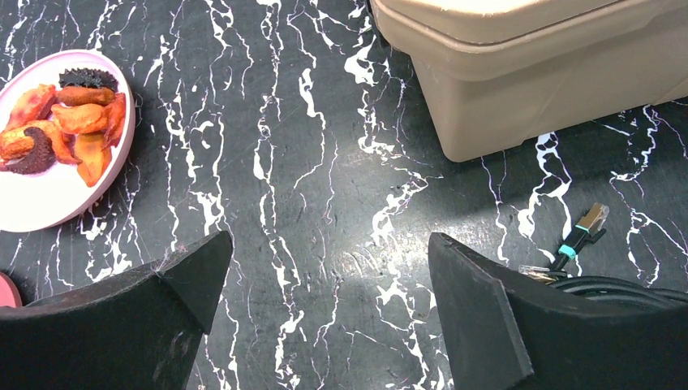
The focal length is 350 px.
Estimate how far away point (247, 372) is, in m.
0.28
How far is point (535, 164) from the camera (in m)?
0.27
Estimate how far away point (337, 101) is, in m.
0.32
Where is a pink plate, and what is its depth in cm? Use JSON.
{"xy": [44, 198], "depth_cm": 36.2}
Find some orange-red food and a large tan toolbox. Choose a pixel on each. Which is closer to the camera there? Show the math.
Orange-red food: pixel (72, 95), depth: about 35.5 cm
Large tan toolbox: pixel (514, 53), depth: about 11.5 cm
Compare the depths: 11.5 < 35.5
Closer to the camera: large tan toolbox
